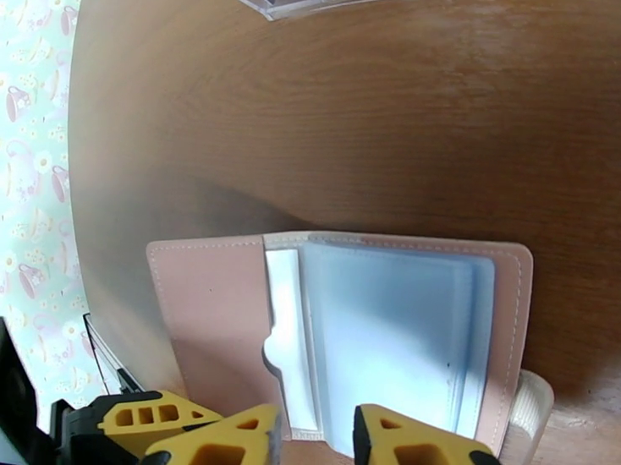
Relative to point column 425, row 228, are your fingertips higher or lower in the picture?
In the picture, the fingertips appear lower than point column 425, row 228.
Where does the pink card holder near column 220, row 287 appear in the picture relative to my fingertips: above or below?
In the picture, the pink card holder near column 220, row 287 is above the fingertips.
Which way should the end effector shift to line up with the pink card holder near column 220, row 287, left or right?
Left, as far as I can tell.
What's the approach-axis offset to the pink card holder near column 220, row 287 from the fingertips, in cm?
I'd say 4.8 centimeters.
